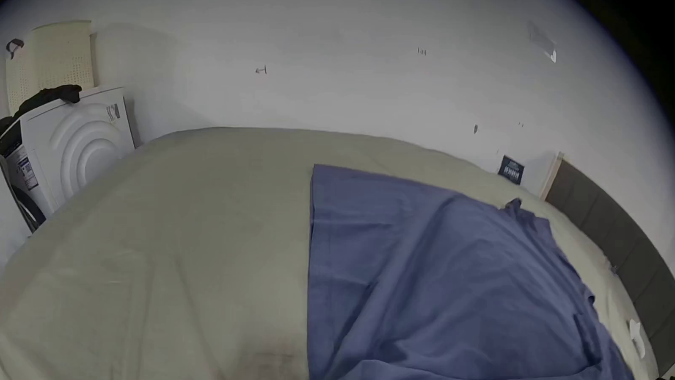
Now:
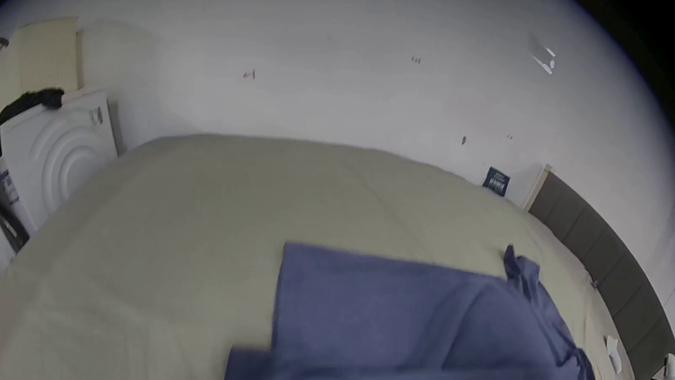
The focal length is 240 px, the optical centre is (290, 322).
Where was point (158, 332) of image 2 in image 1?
[173, 274]
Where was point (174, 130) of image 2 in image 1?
[190, 125]
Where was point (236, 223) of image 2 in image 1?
[257, 185]
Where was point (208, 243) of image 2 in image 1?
[229, 201]
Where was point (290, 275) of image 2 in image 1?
[316, 222]
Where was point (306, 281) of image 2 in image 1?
[333, 227]
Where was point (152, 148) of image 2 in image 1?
[169, 140]
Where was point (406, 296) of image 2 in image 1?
[438, 246]
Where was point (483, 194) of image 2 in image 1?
[498, 180]
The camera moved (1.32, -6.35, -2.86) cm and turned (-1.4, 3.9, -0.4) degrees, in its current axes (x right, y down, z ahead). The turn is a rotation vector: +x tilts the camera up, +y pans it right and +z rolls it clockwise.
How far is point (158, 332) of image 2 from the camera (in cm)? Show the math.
Match in image 1: (173, 274)
Lens distortion: too large to triangulate
Depth ~ 23.2 cm
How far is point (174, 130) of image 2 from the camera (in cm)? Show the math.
Match in image 1: (190, 125)
Lens distortion: too large to triangulate
Depth ~ 75.2 cm
